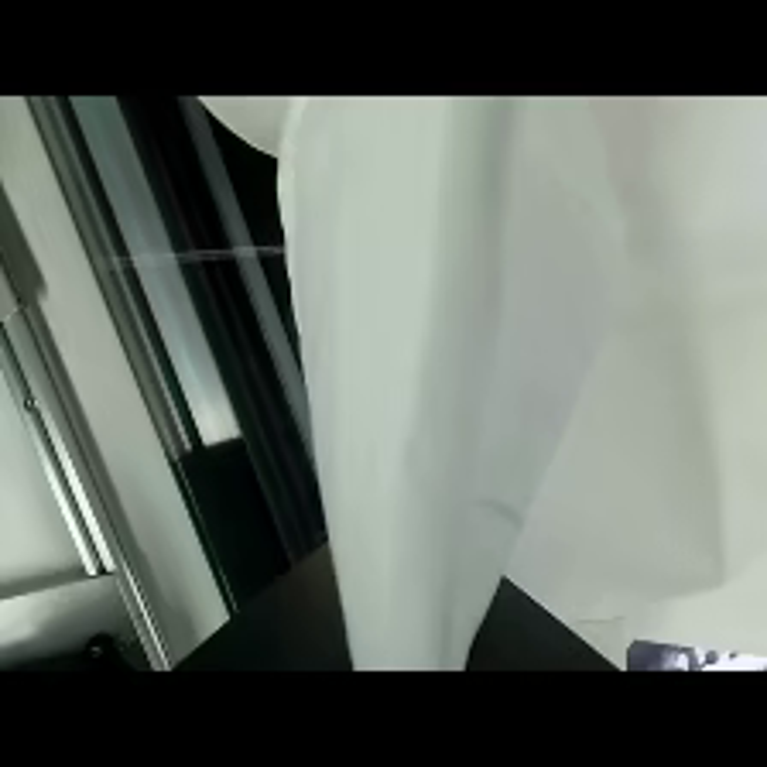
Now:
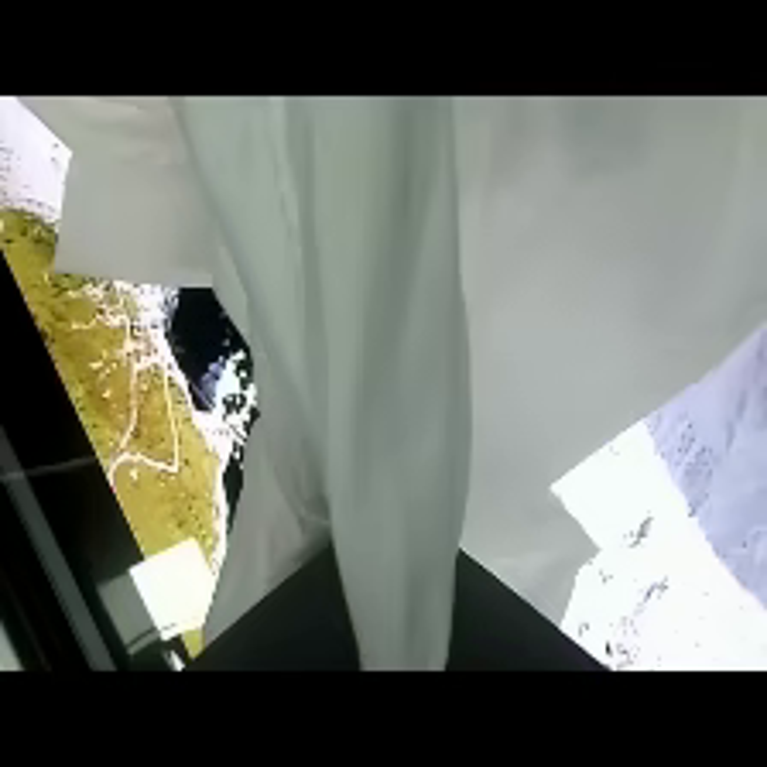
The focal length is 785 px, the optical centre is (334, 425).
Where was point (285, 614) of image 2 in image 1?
on the gripper
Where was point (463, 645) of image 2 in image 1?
on the gripper
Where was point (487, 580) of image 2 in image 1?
on the gripper
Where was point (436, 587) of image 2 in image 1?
on the gripper
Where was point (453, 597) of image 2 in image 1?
on the gripper
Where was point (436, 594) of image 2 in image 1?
on the gripper
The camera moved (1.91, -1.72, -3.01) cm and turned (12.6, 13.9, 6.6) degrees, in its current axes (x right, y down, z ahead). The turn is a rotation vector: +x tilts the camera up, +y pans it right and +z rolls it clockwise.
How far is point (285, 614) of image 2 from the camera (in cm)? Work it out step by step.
Same point in image 1: it moves with the camera, so can't triangulate
Depth ≈ 11.9 cm
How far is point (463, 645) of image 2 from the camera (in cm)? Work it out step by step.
Same point in image 1: it moves with the camera, so can't triangulate
Depth ≈ 11.6 cm
